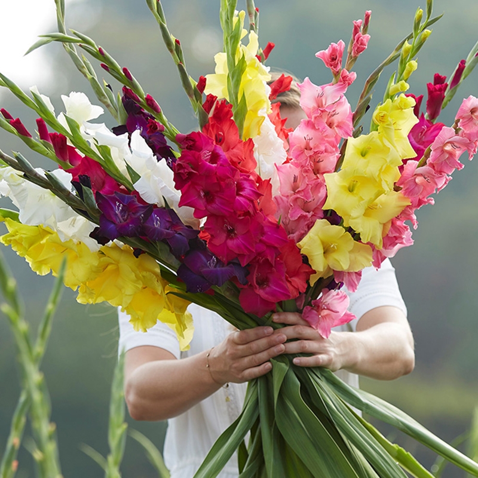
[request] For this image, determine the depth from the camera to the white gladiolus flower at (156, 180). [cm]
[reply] Roughly 163.1 cm
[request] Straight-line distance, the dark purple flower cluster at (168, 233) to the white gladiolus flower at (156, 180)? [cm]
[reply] Roughly 10.5 cm
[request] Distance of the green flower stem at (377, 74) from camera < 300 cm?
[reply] Yes
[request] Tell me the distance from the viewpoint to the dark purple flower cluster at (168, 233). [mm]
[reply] Roughly 1600 mm
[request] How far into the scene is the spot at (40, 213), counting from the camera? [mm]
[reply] Roughly 1626 mm
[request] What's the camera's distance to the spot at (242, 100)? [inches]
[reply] Roughly 66.1 in
